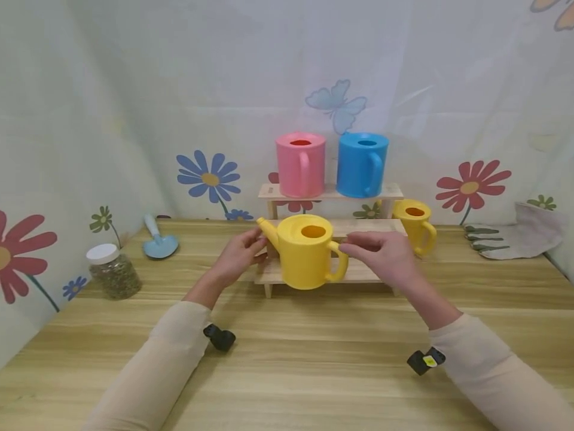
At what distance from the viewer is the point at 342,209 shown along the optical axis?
30.55 inches

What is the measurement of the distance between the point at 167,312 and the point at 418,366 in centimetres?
36.4

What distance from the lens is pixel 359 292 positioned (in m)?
0.57

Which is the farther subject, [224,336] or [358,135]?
[358,135]

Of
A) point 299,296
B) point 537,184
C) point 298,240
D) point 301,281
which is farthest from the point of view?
point 537,184

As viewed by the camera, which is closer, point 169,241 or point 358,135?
point 358,135

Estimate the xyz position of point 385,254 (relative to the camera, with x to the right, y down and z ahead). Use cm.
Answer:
(13.8, 6.0, 39.7)

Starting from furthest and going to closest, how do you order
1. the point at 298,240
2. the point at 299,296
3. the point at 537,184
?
1. the point at 537,184
2. the point at 299,296
3. the point at 298,240

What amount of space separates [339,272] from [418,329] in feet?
0.54

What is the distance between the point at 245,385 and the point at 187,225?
519 millimetres

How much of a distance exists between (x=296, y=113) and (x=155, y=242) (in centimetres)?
47.9

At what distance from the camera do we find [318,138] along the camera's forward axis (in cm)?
54.4

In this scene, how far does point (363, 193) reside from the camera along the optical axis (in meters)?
0.56

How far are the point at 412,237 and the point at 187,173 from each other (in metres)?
0.56

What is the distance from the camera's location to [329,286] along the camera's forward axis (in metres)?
0.59

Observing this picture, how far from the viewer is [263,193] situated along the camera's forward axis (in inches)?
23.94

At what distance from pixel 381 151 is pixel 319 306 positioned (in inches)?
13.37

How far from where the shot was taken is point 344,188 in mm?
577

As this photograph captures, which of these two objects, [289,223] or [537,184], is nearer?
[289,223]

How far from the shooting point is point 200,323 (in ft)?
1.44

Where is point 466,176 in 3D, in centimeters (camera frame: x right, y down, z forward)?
(42.6, -10.3, 65.5)

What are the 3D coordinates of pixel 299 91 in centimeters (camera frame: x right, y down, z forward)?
(2.6, -27.6, 59.5)

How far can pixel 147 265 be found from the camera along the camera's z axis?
0.70 m
